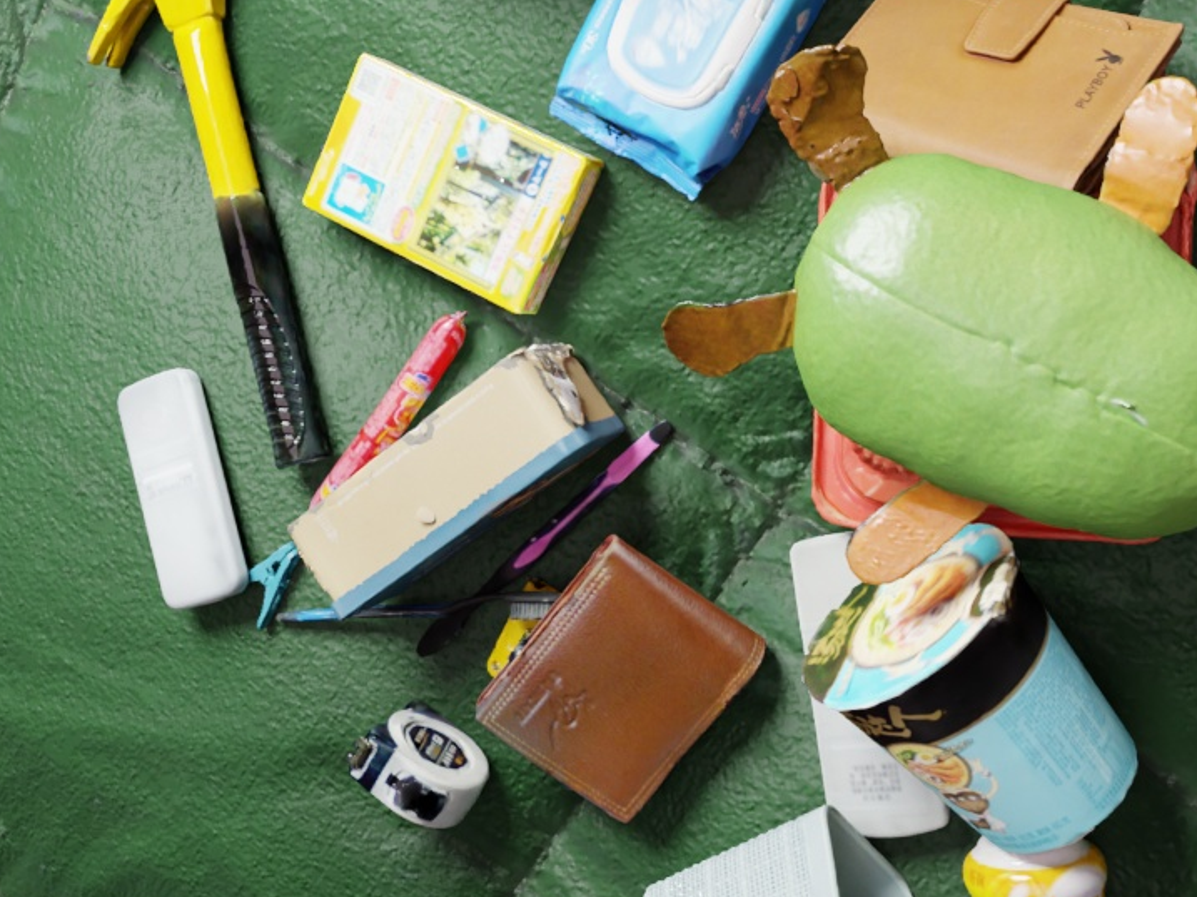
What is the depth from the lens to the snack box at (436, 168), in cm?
79.9
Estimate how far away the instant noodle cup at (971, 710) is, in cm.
68.2
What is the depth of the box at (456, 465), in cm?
79.0
